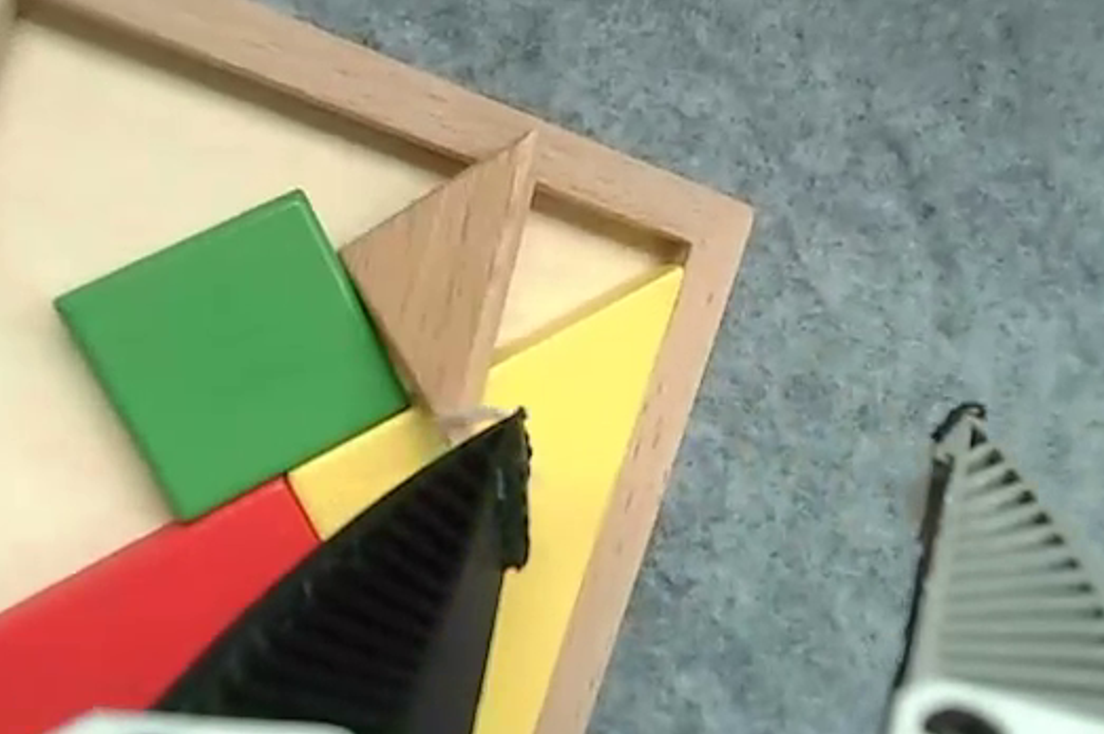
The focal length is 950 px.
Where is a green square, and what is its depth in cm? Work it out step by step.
Position in the image: (235, 351)
Edges: (178, 244), (290, 468)
Apparent size = sqrt((290 - 178)^2 + (468 - 244)^2) = 250 px
Physical size ≈ 3.4 cm
Depth = focal length * physical size / apparent size = 950 * 3.4 / 250 = 12.9 cm
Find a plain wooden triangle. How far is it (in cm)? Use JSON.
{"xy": [446, 273], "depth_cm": 13.1}
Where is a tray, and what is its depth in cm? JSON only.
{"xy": [226, 34], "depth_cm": 13.1}
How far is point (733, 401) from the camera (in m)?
0.170
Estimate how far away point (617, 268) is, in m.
0.158
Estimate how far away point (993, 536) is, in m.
0.097
